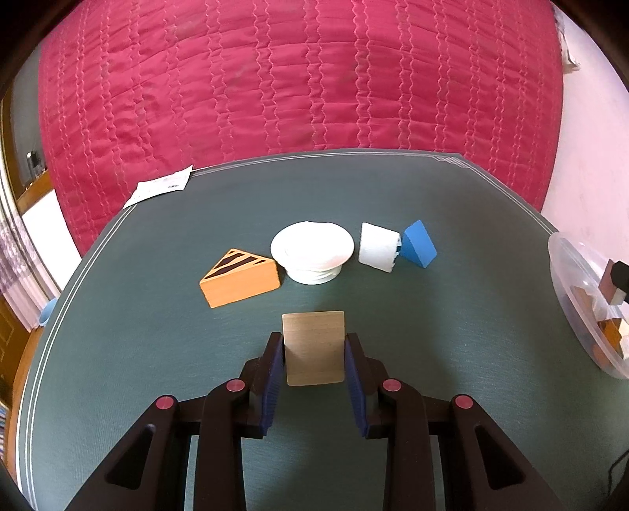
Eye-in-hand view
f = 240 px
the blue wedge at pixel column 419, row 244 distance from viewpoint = 20.1 cm
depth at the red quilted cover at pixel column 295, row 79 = 37.0 cm
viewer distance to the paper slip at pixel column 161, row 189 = 37.8 cm
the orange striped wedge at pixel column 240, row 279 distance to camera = 17.1 cm
